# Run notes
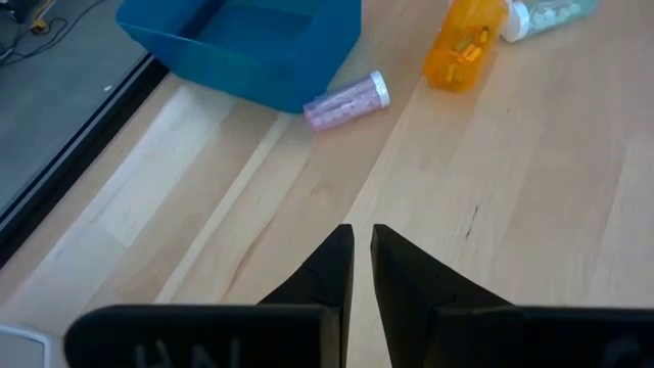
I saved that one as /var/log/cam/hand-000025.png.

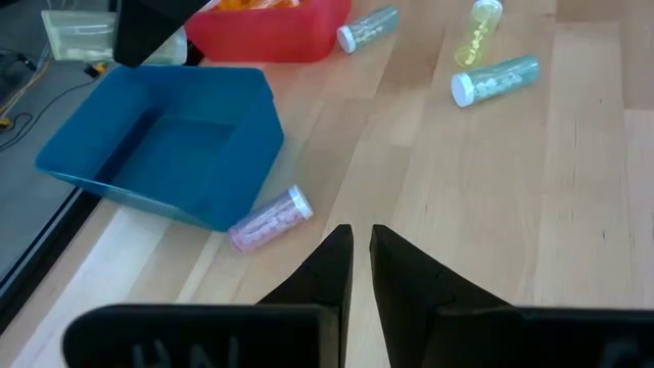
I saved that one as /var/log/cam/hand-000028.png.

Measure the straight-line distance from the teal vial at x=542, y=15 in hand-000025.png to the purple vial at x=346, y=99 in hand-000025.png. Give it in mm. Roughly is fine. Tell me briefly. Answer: Roughly 160 mm in a straight line.
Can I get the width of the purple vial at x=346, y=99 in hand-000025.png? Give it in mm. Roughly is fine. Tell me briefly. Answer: My estimate is 23 mm.
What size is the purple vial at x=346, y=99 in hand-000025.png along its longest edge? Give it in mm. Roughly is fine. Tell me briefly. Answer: Estimated 62 mm.
